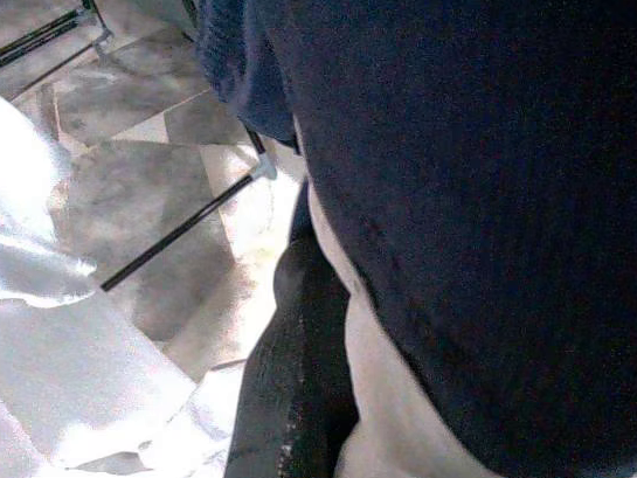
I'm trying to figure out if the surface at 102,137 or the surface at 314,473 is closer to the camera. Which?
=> the surface at 314,473
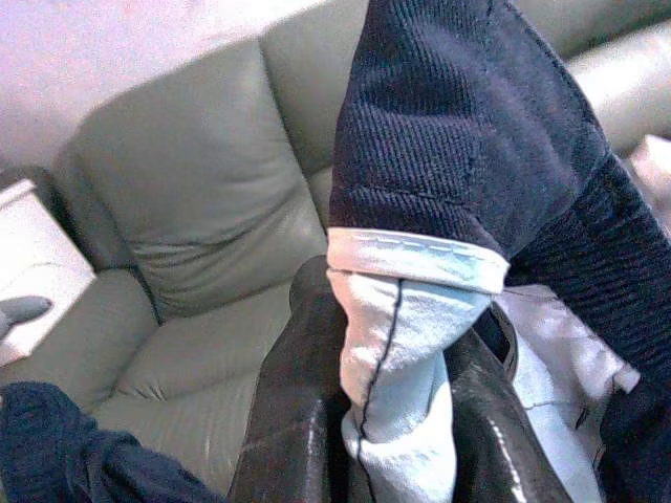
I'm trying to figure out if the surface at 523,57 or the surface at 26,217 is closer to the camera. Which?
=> the surface at 523,57
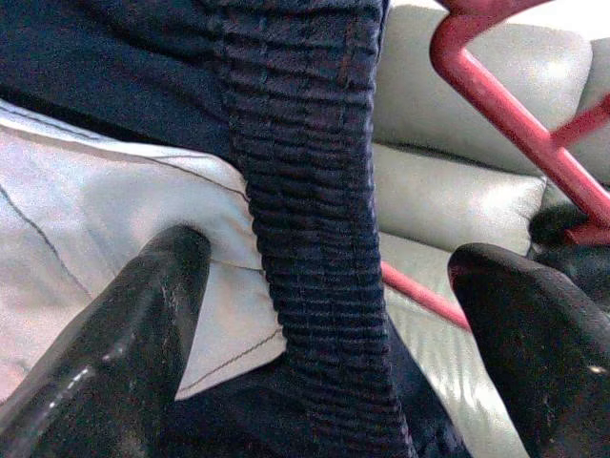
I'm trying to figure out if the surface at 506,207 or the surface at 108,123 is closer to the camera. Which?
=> the surface at 108,123
